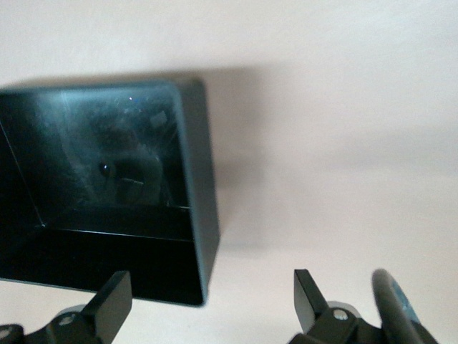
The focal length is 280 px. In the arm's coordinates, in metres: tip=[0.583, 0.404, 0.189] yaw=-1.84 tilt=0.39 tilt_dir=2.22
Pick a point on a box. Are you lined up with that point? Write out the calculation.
Box: pixel (107, 182)
Spot straight below the gripper: (258, 158)
Offset right in the picture: about -0.199 m
Offset up in the picture: about -0.041 m
Picture right, in the arm's axes = (cos(yaw), sin(yaw)) = (cos(-1.84), sin(-1.84)) = (-0.266, -0.964)
Picture up, in the arm's axes = (-sin(yaw), cos(yaw)) = (0.964, -0.266)
Move = offset right * picture right + offset up * picture up = -0.199 * (-0.266, -0.964) + (-0.041) * (0.964, -0.266) = (0.013, 0.203) m
Target = tip + move = (0.583, 0.404) + (0.013, 0.203) = (0.596, 0.607) m
Distance to move = sqrt(0.013^2 + 0.203^2) = 0.203 m
Lined up (within 0.02 m)? 0.203 >= 0.02, so no
